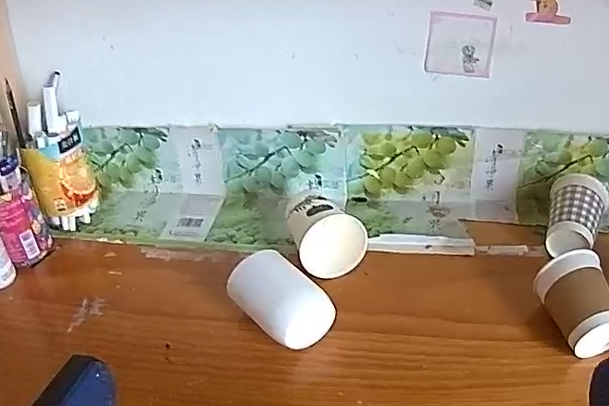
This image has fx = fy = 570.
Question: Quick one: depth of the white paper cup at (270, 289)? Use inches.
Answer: Around 20 in

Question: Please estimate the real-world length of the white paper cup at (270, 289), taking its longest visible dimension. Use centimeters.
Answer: Around 10 cm

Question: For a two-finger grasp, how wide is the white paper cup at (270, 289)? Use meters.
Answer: Around 0.06 m

